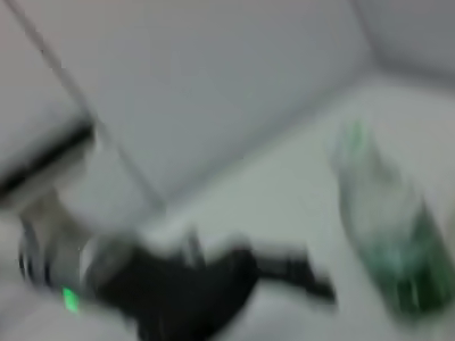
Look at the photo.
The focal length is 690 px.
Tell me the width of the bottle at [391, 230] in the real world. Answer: Maybe 54 mm.
